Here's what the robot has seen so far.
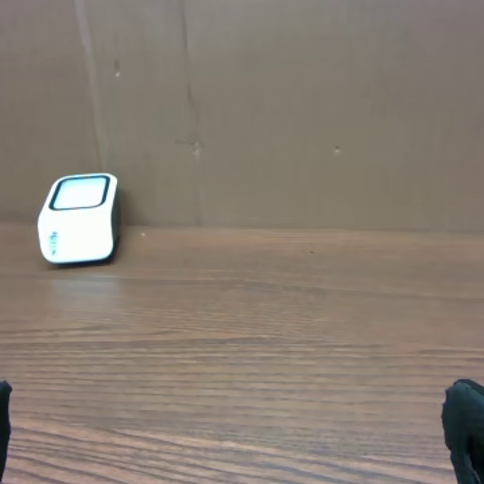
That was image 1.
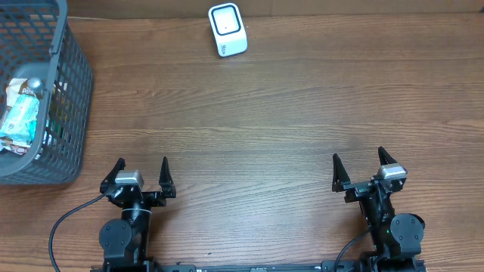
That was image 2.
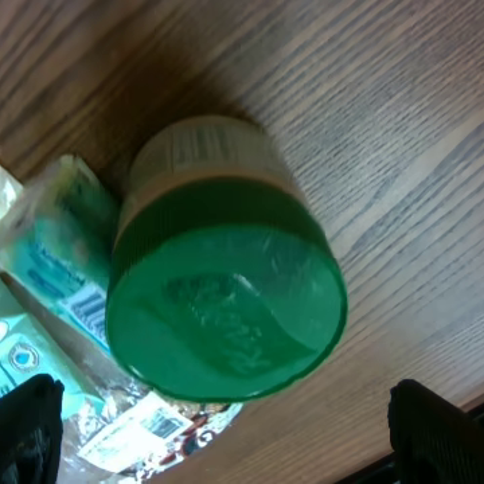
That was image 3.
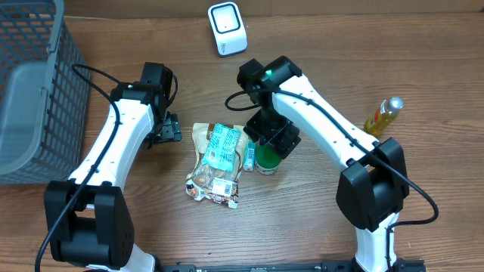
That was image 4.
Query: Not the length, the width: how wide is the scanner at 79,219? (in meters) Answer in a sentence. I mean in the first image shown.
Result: Edge to edge, the scanner at 79,219 spans 0.096 metres.
